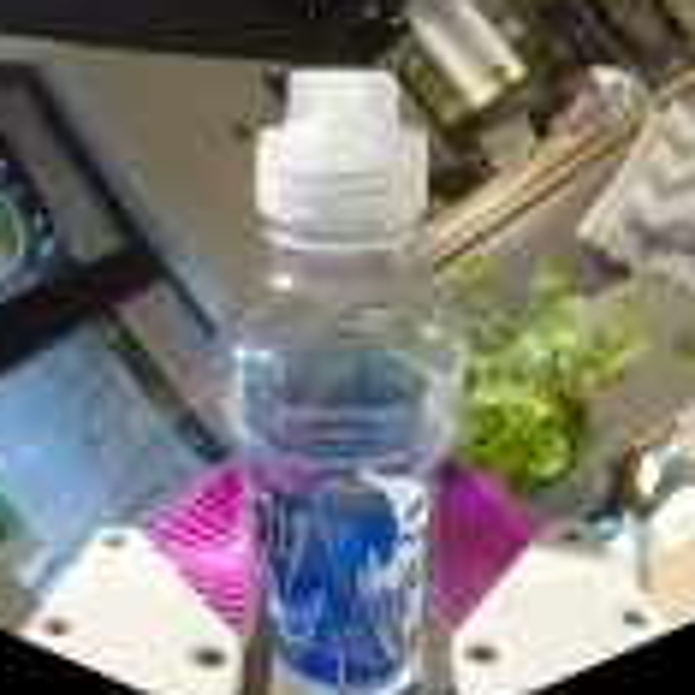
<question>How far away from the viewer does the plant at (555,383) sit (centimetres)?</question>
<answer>41.8 centimetres.</answer>
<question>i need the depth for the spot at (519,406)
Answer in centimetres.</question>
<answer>The spot at (519,406) sits about 39.5 centimetres away.</answer>
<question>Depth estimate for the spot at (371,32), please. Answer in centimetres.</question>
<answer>That's 516.3 centimetres.</answer>
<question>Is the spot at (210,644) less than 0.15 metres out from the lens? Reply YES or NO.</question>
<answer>YES</answer>
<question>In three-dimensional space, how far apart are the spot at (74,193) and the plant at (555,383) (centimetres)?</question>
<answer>About 168.1 centimetres.</answer>
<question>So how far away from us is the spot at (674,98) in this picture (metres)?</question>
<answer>Looks like 1.128 metres.</answer>
